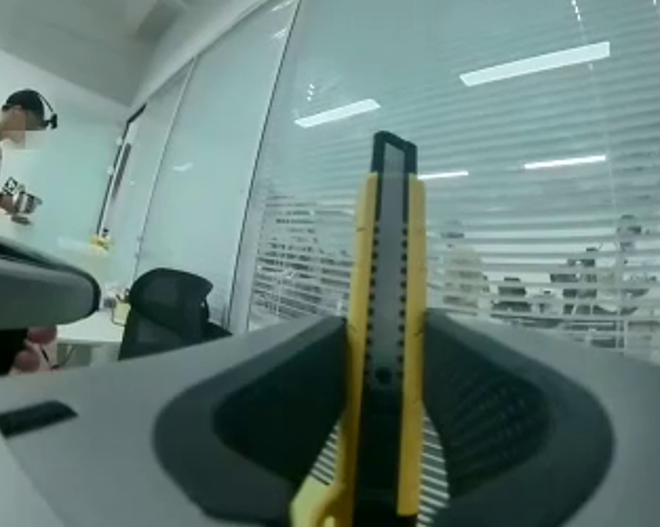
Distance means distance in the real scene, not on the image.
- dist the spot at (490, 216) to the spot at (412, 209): 41.8 cm.
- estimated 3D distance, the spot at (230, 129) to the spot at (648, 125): 122.1 cm.
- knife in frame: Y.
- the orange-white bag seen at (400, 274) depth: Not found.
